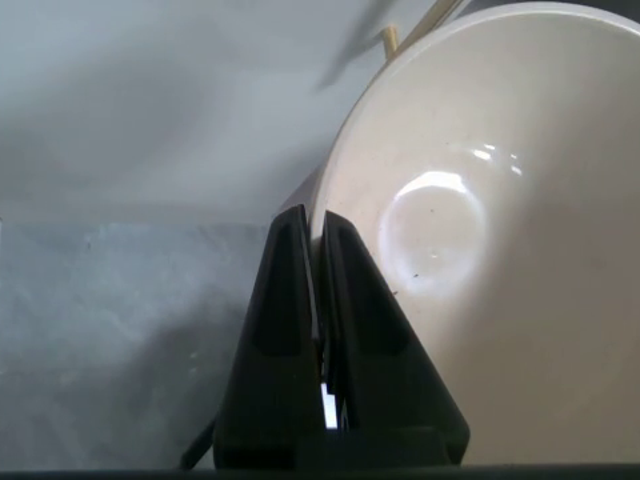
i need the depth for the surface at (10,63)
(Unit: cm) Round it. Digits only.
26

I want to know how far the surface at (91,27) is from the camera. (Unit: cm) Round it. Digits only.
24

Give me the range from the camera to the surface at (419,268). (Unit: cm) Round it. Digits only.
17

I'm trying to figure out how much farther back the surface at (210,327) is than the surface at (606,74). Any idea? (Unit: cm) Round it. Digits only.
62

